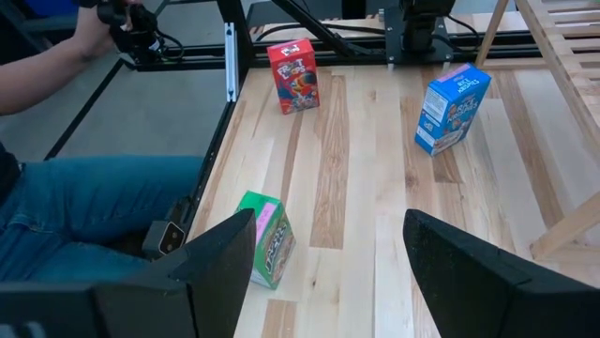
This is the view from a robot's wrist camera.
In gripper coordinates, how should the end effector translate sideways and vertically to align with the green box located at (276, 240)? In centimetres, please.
Left by 4.1cm, down by 14.3cm.
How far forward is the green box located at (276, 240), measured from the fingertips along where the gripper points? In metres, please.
0.207m.
